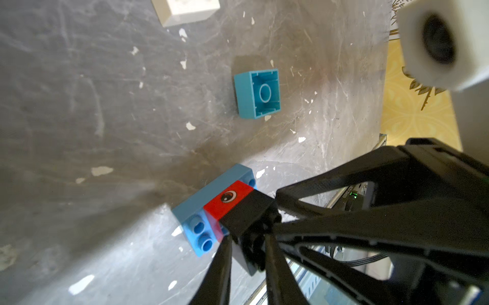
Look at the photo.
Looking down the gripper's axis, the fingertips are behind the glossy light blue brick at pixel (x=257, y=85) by 7.6 cm.
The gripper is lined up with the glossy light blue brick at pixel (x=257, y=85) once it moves 0.9 cm right and 6.9 cm up.
